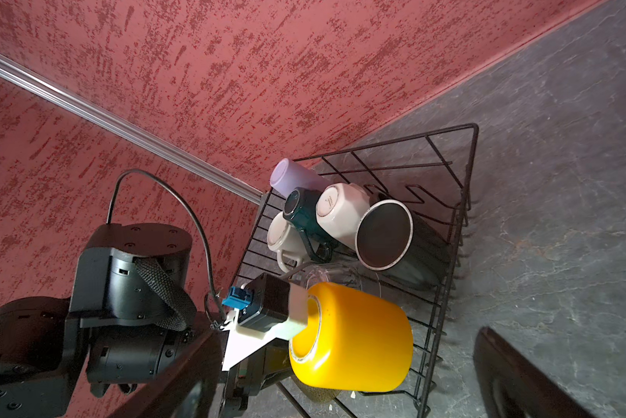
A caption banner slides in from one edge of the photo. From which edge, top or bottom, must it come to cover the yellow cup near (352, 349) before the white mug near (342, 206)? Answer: Bottom.
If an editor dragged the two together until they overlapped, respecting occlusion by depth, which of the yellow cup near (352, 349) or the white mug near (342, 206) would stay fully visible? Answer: The yellow cup.
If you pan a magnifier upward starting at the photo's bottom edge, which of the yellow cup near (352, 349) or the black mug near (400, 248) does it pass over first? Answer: The yellow cup.
